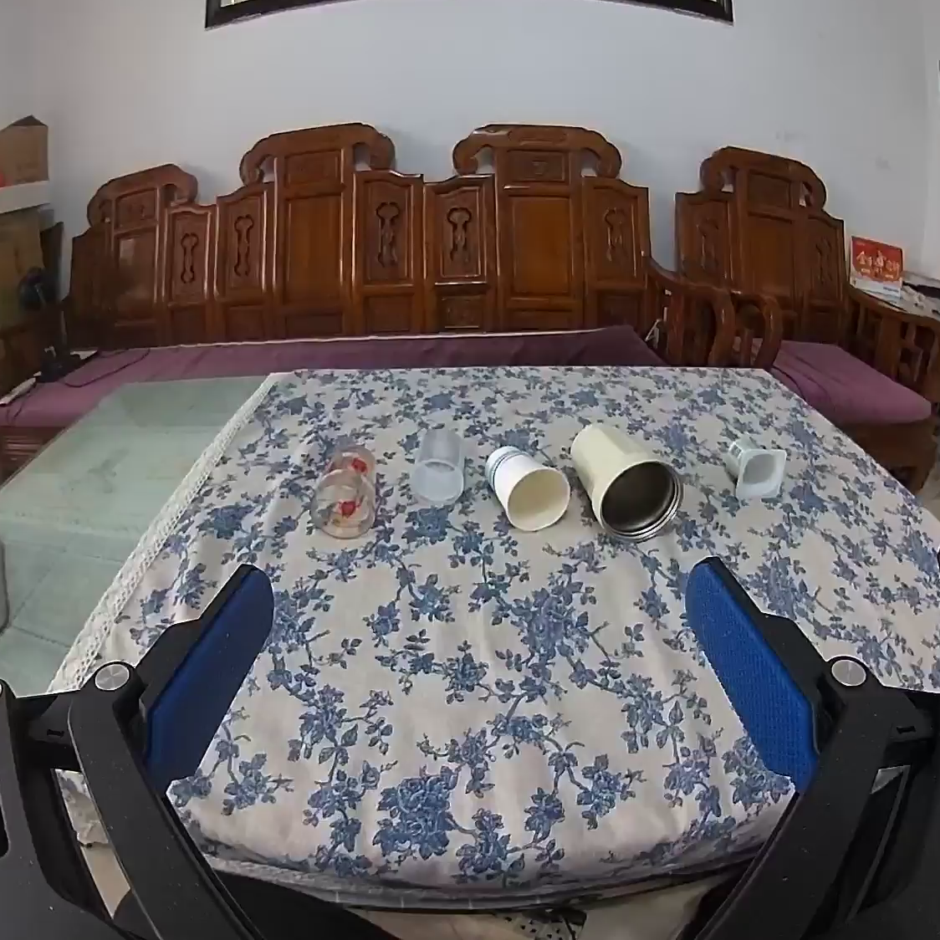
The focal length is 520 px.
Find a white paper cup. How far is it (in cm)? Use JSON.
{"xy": [530, 488], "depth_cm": 51.0}
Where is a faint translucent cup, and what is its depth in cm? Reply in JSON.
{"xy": [437, 473], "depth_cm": 54.8}
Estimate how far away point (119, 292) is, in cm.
151.1
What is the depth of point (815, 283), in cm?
149.2
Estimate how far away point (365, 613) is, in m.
0.42
